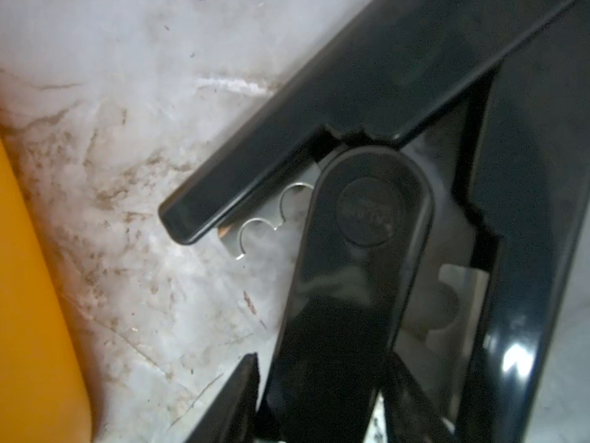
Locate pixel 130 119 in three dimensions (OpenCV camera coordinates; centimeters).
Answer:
(-7.1, -4.2, 12.7)

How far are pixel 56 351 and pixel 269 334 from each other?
0.099m

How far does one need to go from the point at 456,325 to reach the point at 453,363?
0.012 meters

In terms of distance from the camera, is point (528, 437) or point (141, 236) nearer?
point (528, 437)

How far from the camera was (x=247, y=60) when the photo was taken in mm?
104

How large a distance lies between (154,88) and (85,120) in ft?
0.136

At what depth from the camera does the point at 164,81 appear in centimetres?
11.8

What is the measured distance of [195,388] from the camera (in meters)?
0.128

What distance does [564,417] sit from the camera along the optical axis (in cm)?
7.8

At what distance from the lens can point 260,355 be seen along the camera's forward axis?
114 millimetres

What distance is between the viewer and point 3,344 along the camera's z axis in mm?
119

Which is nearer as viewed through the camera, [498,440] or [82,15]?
[498,440]

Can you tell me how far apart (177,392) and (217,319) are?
0.132 feet

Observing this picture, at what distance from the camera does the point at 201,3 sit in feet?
0.357

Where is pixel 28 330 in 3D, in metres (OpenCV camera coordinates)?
(-0.110, 0.042, 0.128)

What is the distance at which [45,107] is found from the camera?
0.145 metres

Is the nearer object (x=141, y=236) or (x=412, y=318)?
(x=412, y=318)
